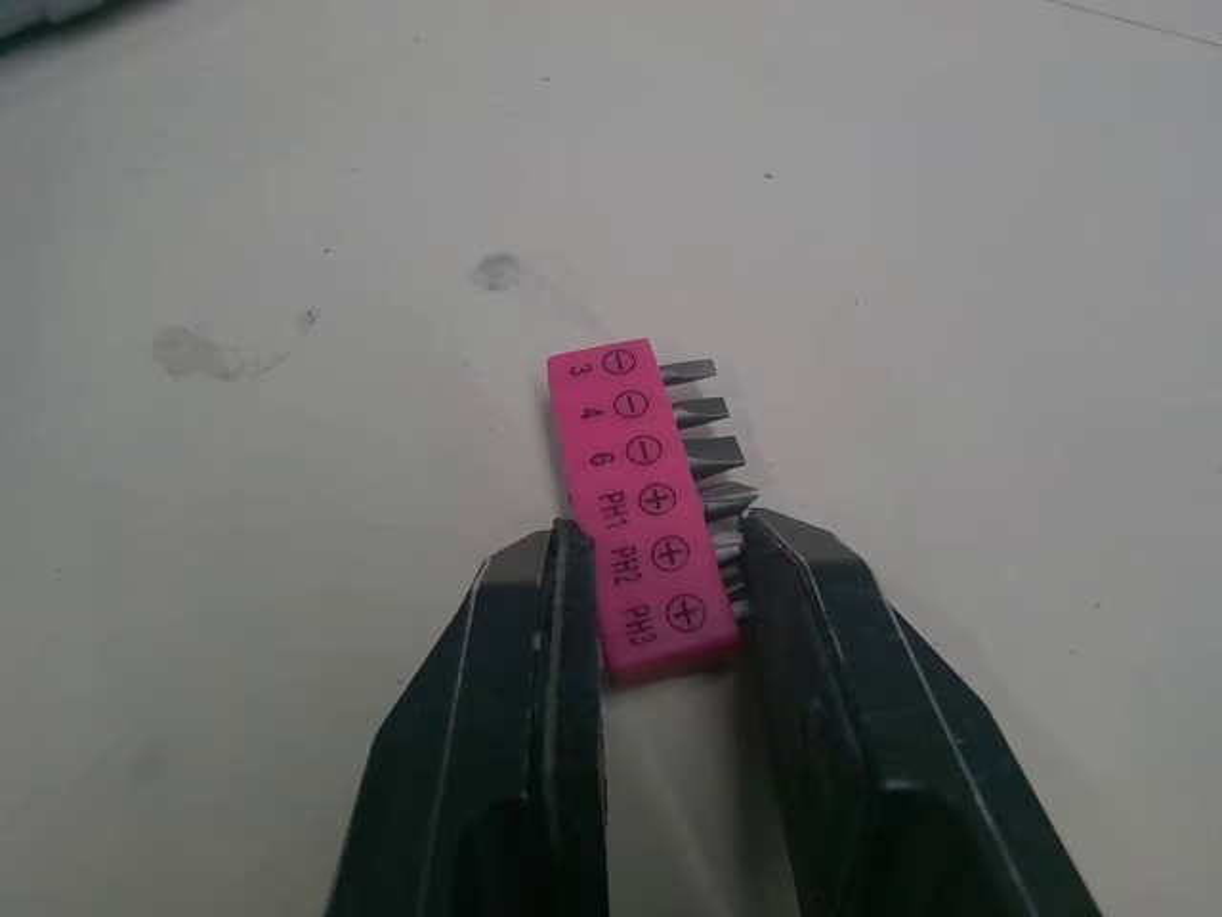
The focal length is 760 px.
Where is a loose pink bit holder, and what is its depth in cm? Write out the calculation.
Position in the image: (646, 509)
Edges: (605, 343), (676, 670)
Size in pixels = sqrt((676 - 605)**2 + (670 - 343)**2) = 335 px
True size ~ 4.6 cm
Depth = focal length * true size / size in pixels = 760 * 4.6 / 335 = 10.4 cm
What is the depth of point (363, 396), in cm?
11.7
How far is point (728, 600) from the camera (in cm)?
9.1
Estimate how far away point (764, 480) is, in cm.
10.9
